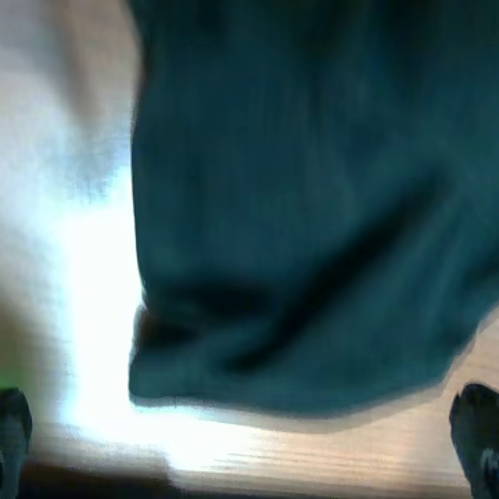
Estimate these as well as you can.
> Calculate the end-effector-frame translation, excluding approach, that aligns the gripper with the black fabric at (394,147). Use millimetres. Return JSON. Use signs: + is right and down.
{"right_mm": 55, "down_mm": -35}
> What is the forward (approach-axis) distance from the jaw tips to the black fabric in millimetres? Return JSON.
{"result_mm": 88}
